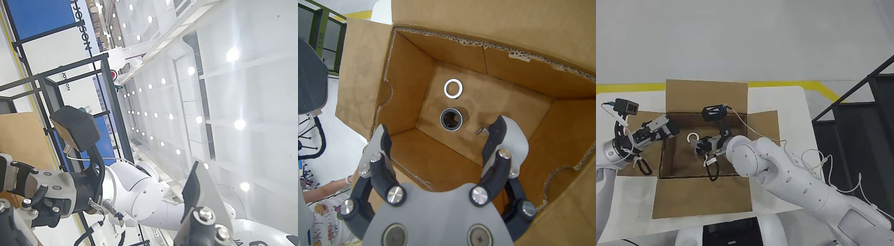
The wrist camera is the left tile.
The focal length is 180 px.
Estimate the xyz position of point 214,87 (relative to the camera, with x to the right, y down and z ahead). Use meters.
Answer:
(1.657, -0.904, 5.414)

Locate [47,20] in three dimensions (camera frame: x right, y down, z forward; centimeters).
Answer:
(-143.4, -149.7, 258.8)

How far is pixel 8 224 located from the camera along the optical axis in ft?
0.180

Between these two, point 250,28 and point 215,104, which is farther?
point 215,104

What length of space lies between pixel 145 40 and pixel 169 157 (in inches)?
151.21

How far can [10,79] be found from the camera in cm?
202.6

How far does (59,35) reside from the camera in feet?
8.779

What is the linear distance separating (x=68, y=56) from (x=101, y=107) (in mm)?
918

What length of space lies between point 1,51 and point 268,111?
4.964 metres

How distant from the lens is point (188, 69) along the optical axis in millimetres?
5785

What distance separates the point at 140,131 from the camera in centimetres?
693.5

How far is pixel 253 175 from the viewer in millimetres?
4819

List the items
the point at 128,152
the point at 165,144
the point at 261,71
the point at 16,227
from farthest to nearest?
the point at 165,144
the point at 261,71
the point at 128,152
the point at 16,227

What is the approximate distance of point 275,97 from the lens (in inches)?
170.93

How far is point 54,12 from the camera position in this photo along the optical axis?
2.606 metres

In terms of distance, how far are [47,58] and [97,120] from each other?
1.196m

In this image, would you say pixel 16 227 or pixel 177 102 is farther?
pixel 177 102

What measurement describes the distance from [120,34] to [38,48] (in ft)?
11.658

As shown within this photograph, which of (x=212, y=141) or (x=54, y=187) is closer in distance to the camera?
(x=54, y=187)

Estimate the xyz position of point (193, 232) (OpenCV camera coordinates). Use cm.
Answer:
(1.9, 4.4, 7.2)

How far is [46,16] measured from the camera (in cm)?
257.7

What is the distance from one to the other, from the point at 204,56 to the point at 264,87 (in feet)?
5.595

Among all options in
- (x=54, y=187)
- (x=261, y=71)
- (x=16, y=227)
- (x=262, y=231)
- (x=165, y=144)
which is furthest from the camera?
(x=165, y=144)
